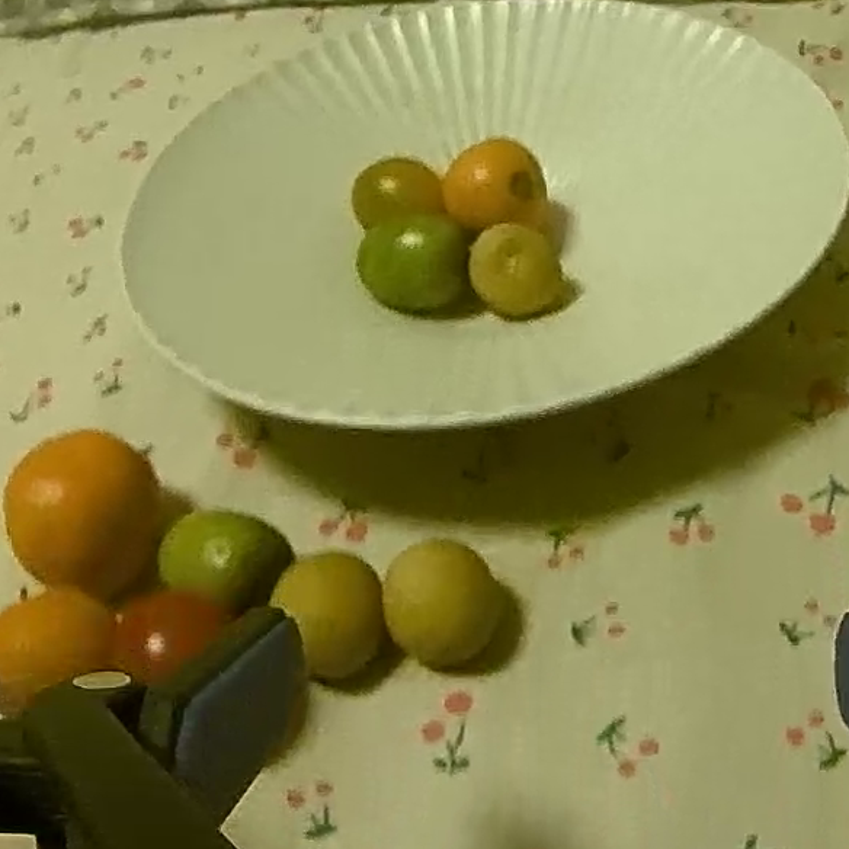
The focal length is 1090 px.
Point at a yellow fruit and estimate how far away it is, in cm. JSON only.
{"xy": [332, 595], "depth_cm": 22.6}
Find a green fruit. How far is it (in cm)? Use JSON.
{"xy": [218, 556], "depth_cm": 23.3}
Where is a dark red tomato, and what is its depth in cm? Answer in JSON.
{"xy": [162, 628], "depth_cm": 20.8}
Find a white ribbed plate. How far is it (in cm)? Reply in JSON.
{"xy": [695, 156], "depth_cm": 33.3}
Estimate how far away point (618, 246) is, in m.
0.32
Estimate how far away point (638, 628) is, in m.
0.23
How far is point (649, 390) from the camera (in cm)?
28.7
